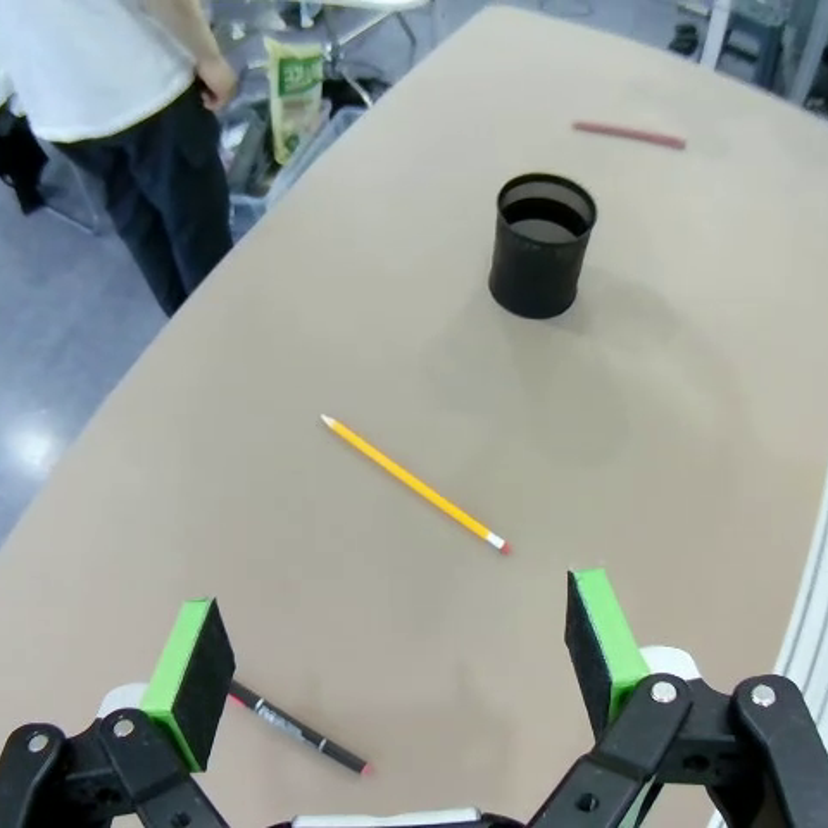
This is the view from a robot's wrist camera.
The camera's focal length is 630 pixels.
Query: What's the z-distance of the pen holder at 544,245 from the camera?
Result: About 45.8 cm.
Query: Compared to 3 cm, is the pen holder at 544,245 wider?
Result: Yes.
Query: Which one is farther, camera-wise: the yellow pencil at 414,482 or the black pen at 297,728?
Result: The yellow pencil.
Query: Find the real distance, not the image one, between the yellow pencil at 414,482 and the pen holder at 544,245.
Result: About 20.8 cm.
